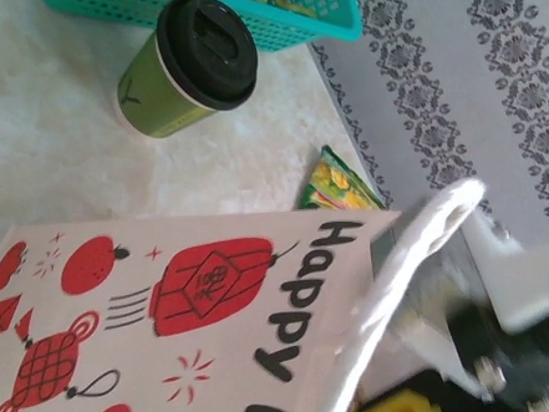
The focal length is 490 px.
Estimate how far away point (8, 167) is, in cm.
36.3
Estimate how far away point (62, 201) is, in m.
0.39
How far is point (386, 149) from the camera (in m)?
0.74
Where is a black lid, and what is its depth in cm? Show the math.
Position in the image: (207, 49)
Edges: (174, 0), (242, 101)
Apparent size = √((242 - 174)² + (101 - 0)²) = 122 px
Actual size ≈ 8.5 cm
Distance from the camera = focal length · actual size / apparent size = 490 · 8.5 / 122 = 34.1 cm
